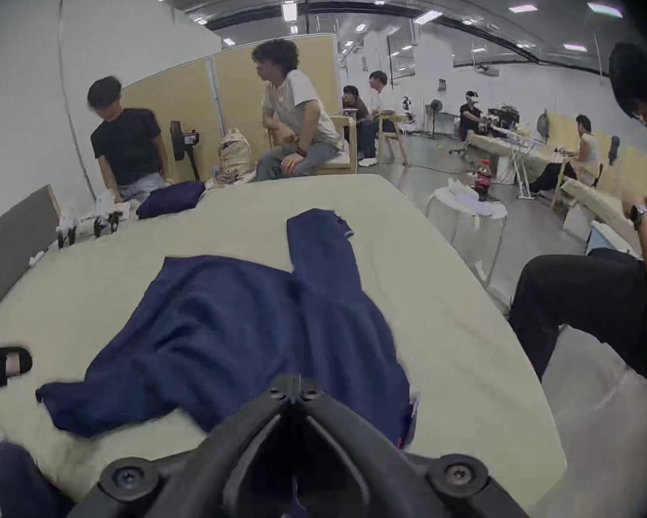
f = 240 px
**Question:** Which of the surface at column 235, row 394 and the surface at column 307, row 205 is at the front, depth-wise? Use a full sentence.
**Answer:** The surface at column 235, row 394 and the surface at column 307, row 205 differ in depth, and the closer of them is the surface at column 235, row 394.

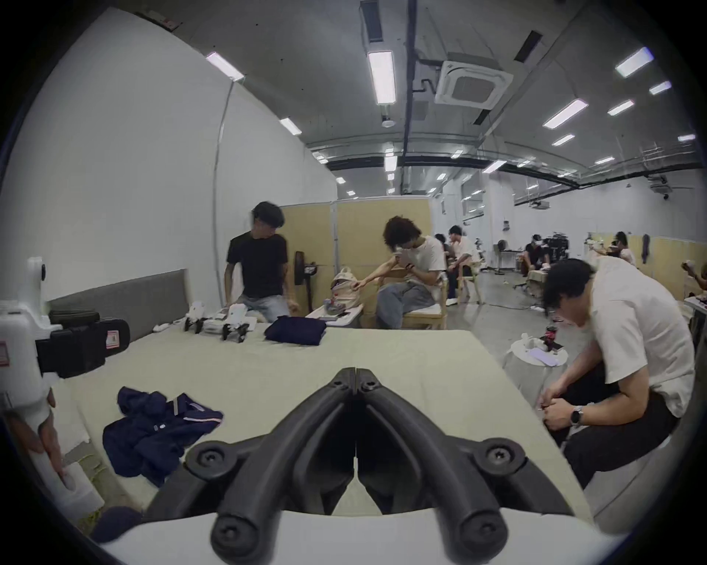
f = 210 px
**Question:** Which of the surface at column 477, row 180 and the surface at column 238, row 133 is at the front, depth-wise? Use a full sentence.
**Answer:** The surface at column 477, row 180 and the surface at column 238, row 133 differ in depth, and the closer of them is the surface at column 238, row 133.

